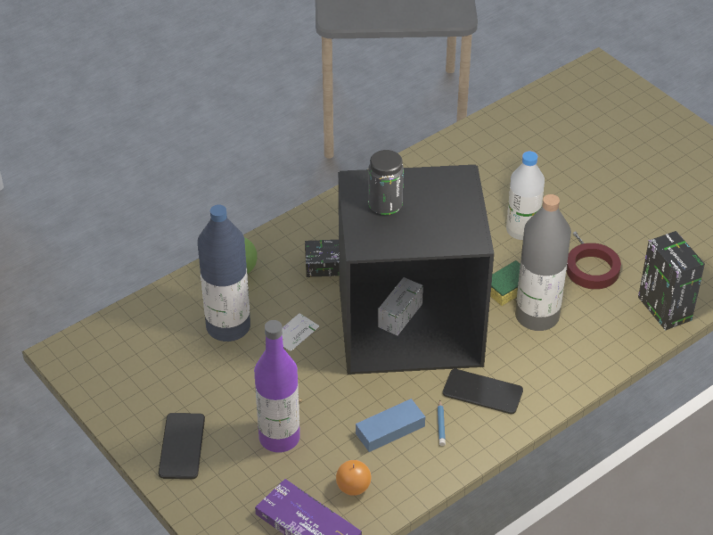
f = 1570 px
**Question:** Please estimate how far the box at pixel (400, 306) lies from the block at pixel (389, 424).
**Answer:** about 27 centimetres

**Question:** How far away from the viewer does the card at pixel (297, 331) sit?
**Answer:** about 307 centimetres

**Question:** How far does the camera sit from the bottle at pixel (276, 393)?
**Answer:** about 274 centimetres

**Question:** Is the block at pixel (389, 424) at less than 200 centimetres from the camera? Yes or no?
**Answer:** no

**Question:** Okay, the spot at (299, 340) versus the spot at (707, 10): which one's closer to the camera?
**Answer:** the spot at (299, 340)

**Question:** How far are the card at pixel (297, 331) and the bottle at pixel (276, 393) from each other?
**Answer:** about 34 centimetres

**Question:** Distance of the box at pixel (400, 306) from camera < 600 centimetres? Yes or no?
**Answer:** yes

